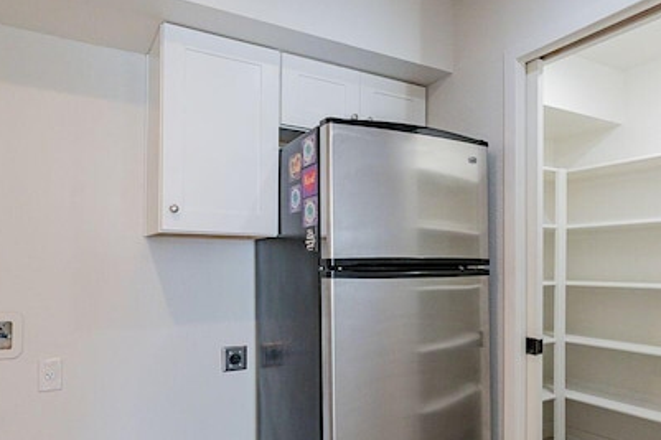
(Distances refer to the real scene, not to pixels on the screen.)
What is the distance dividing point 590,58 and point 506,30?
143 centimetres

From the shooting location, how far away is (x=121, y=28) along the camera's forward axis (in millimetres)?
1918

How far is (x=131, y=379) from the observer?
6.45 feet

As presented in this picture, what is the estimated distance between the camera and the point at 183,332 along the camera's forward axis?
2.09 metres

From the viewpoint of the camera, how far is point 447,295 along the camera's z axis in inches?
70.9

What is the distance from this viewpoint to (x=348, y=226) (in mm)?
1647

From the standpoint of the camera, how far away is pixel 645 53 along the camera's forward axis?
122 inches

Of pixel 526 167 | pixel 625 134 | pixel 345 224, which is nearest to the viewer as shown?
pixel 345 224

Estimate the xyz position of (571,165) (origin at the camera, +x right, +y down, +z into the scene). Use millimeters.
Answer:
(1769, -383, 3575)

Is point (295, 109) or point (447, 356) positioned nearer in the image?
point (447, 356)

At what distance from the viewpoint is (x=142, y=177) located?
81.5 inches

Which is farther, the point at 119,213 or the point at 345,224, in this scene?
the point at 119,213

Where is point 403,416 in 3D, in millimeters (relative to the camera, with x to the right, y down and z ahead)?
(261, 708, 1656)

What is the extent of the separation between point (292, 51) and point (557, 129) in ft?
7.26

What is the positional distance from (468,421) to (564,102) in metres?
2.10

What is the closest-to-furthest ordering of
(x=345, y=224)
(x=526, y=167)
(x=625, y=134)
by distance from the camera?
1. (x=345, y=224)
2. (x=526, y=167)
3. (x=625, y=134)

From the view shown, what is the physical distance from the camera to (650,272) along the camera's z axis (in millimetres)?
3033

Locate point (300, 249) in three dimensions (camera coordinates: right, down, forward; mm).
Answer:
(-112, 119, 1800)

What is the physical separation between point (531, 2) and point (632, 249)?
197cm

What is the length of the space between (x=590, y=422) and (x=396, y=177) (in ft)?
8.89

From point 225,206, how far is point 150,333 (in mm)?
661

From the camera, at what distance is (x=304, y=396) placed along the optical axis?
1736mm

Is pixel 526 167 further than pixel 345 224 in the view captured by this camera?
Yes
